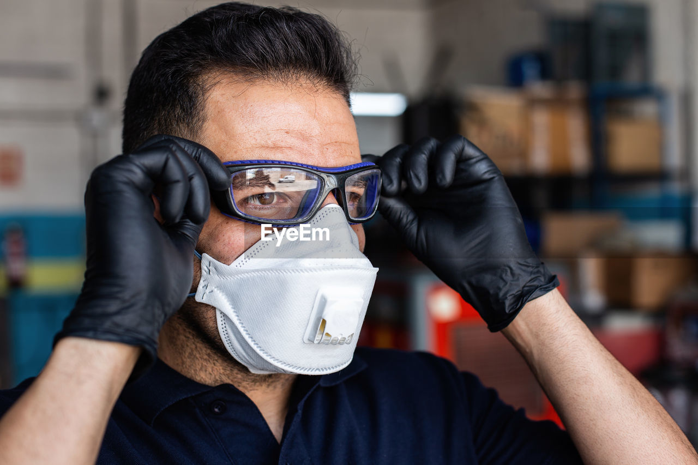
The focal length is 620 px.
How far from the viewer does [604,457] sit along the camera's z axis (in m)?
1.10

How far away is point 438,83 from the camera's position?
20.7 ft

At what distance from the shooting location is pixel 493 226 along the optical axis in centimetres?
121

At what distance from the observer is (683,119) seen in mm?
4078

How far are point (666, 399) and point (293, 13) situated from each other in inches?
107

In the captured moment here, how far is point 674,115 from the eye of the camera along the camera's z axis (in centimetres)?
413

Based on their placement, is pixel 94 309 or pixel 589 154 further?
pixel 589 154

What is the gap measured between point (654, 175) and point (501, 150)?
3.51ft

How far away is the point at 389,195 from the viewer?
126 cm

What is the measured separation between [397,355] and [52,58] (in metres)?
5.26

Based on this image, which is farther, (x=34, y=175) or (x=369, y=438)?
(x=34, y=175)

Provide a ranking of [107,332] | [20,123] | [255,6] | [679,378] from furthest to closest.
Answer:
[20,123] → [679,378] → [255,6] → [107,332]

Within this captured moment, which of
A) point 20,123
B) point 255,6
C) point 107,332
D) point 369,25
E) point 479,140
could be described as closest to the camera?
point 107,332

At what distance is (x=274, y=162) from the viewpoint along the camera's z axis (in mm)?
982

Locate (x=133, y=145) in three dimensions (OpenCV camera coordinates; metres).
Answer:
(-0.41, -0.17, 1.20)

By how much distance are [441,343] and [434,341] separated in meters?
0.04

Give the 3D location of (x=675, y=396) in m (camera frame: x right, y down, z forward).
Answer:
(1.59, 0.80, 3.02)

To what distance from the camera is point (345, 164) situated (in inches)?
43.5

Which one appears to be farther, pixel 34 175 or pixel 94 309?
pixel 34 175

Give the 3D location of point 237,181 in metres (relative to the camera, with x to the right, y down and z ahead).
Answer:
(-0.18, -0.08, 0.98)

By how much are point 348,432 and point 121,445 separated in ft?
1.29

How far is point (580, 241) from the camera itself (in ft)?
12.0

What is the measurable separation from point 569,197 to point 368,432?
386cm
